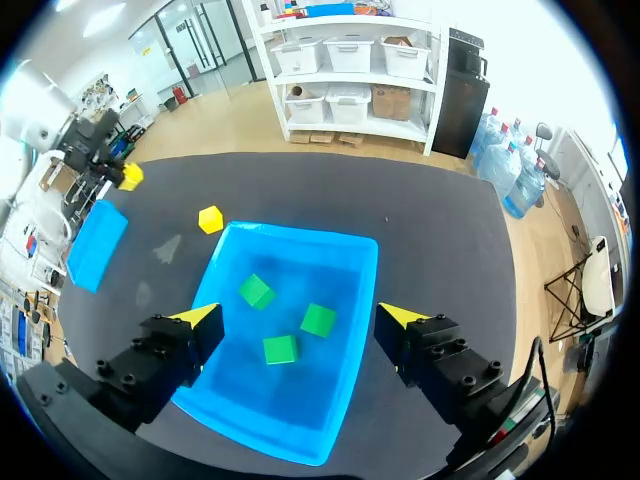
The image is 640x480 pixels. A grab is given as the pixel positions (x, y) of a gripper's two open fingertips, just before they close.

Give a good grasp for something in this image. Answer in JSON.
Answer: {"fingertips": [[268, 377], [306, 320]]}

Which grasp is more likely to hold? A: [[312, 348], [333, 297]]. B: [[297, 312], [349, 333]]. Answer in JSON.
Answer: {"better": "A", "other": "blocked"}

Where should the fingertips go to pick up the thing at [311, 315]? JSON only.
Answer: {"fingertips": [[315, 340], [326, 304]]}

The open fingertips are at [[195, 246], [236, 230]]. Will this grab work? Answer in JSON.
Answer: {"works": false, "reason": "misses"}

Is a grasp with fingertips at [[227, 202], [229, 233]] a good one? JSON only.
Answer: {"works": false, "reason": "slips"}

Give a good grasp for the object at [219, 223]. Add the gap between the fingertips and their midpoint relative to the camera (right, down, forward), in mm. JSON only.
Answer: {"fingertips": [[195, 233], [235, 218]], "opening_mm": 79, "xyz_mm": [-155, -12, 327]}

